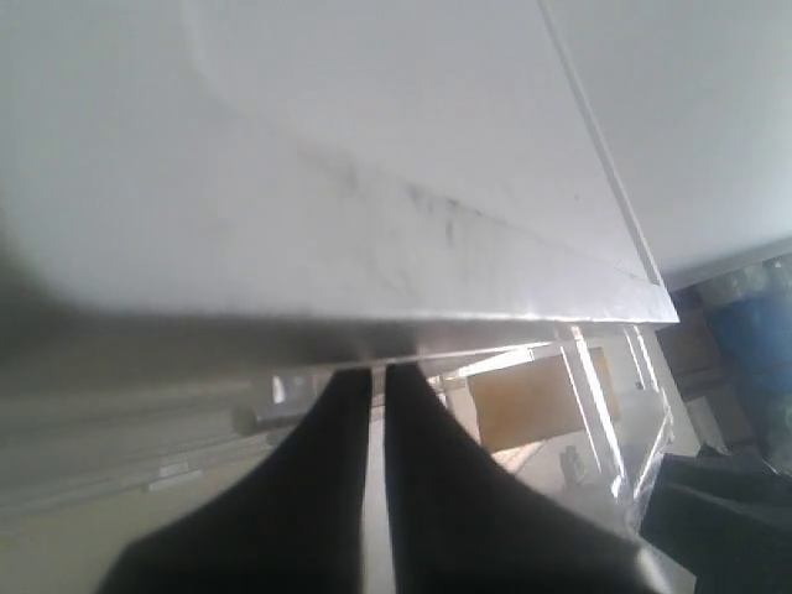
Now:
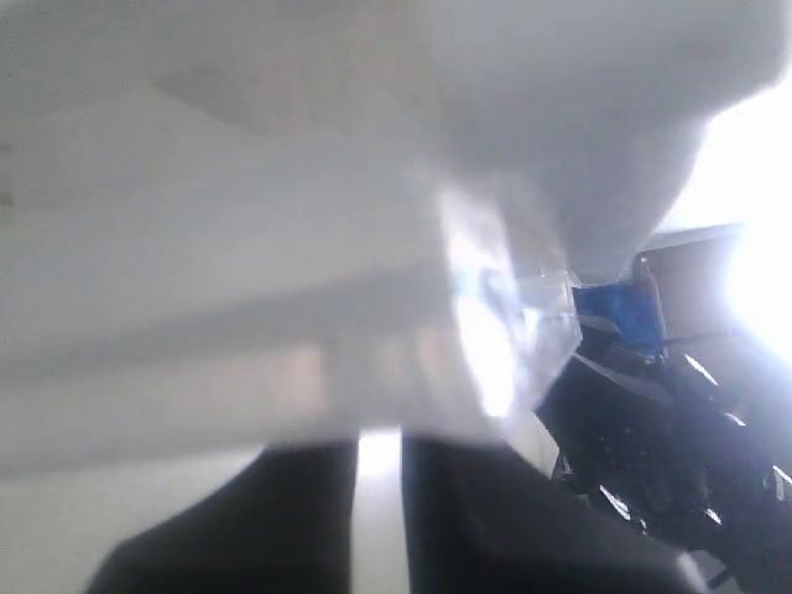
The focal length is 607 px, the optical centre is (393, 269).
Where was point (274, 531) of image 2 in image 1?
on the gripper
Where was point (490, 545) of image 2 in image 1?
on the gripper
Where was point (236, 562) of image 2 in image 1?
on the gripper
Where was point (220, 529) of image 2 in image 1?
on the gripper
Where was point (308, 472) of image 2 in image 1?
on the gripper
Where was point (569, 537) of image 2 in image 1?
on the gripper
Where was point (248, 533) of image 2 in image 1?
on the gripper
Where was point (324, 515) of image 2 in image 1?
on the gripper
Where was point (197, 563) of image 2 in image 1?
on the gripper
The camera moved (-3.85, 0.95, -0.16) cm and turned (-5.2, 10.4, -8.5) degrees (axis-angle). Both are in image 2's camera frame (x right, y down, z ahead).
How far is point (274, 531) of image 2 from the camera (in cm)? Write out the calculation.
Same point in image 1: it moves with the camera, so can't triangulate
Depth by eye ≈ 5.9 cm
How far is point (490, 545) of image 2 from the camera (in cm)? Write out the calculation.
Same point in image 1: it moves with the camera, so can't triangulate
Depth by eye ≈ 5.7 cm
